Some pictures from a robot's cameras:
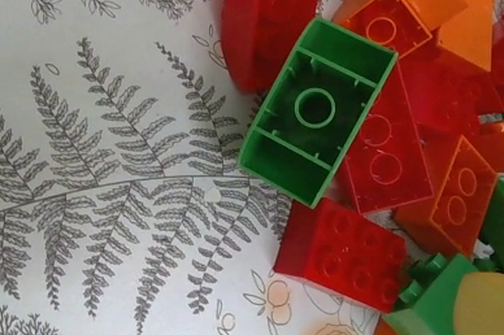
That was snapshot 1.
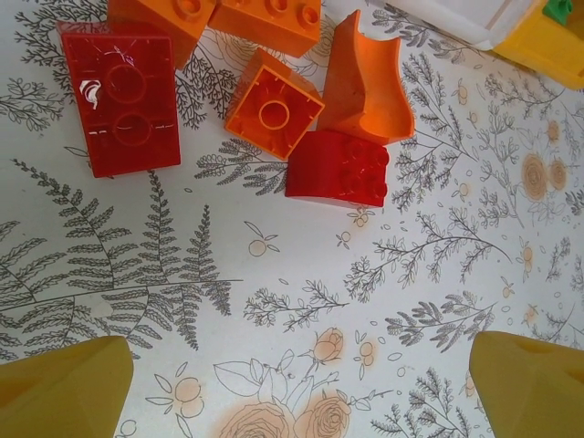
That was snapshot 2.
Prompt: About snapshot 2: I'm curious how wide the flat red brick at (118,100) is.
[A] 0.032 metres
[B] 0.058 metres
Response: A

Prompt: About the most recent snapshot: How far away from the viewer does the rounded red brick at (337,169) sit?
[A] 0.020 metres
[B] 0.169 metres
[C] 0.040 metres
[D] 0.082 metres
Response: B

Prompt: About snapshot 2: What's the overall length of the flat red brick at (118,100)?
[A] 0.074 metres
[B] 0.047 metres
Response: B

